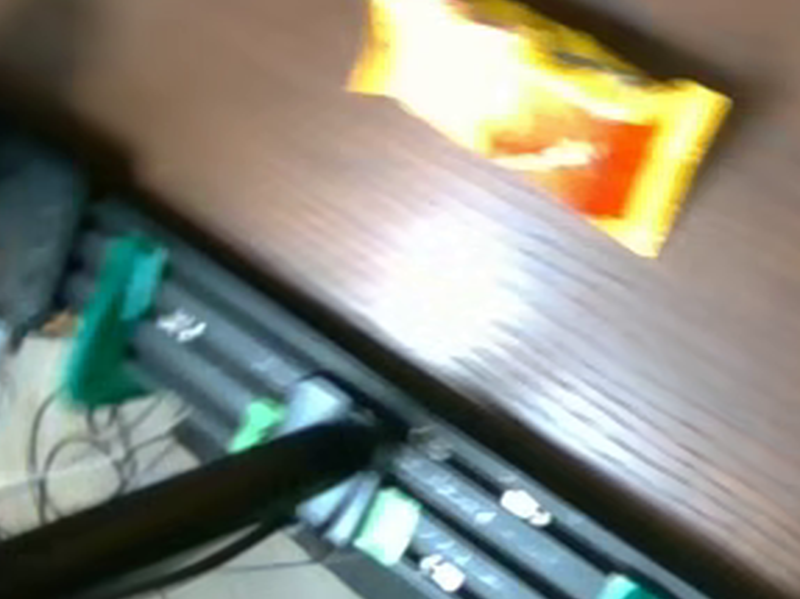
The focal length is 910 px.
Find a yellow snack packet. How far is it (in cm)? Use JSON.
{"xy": [505, 79], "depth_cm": 27.2}
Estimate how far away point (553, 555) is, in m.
0.300
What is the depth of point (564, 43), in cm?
26.9
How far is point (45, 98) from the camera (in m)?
0.416
